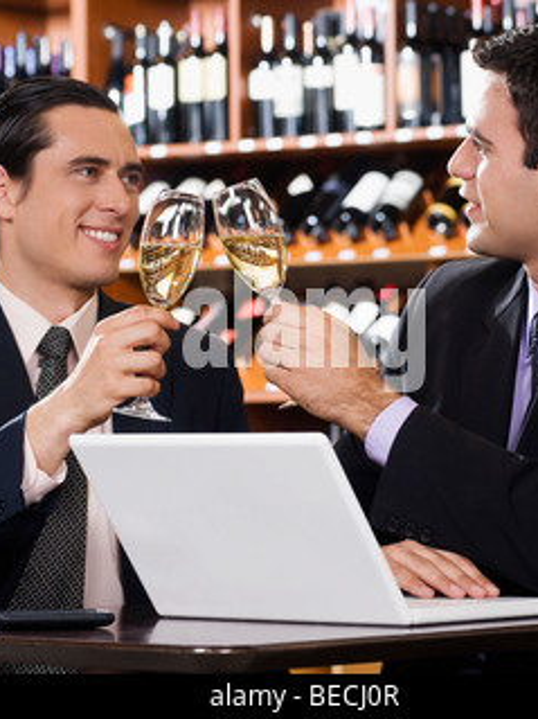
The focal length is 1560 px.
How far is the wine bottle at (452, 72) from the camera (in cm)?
432.4
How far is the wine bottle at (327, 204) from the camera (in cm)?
447.3
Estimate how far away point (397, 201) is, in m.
4.35
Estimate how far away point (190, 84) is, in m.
4.59
